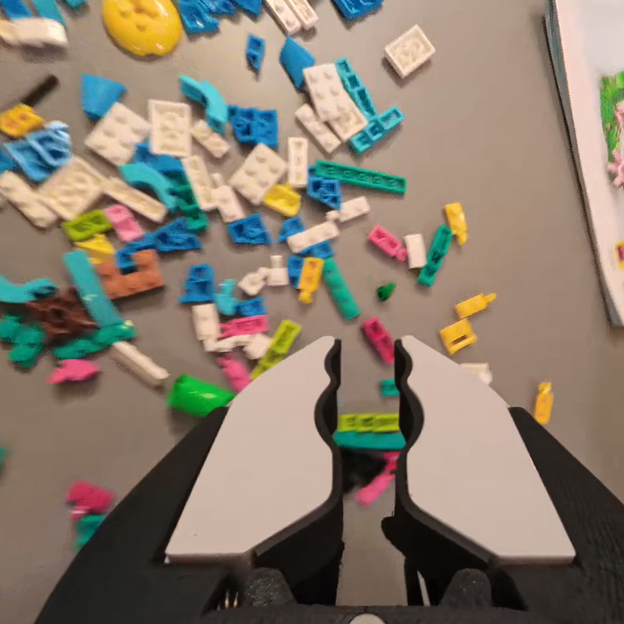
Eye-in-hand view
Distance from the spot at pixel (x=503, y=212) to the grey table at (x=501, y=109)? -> 5.8 centimeters
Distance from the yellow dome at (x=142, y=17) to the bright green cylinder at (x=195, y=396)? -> 16.8 centimeters
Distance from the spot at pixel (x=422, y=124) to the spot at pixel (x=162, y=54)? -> 12.8 centimeters
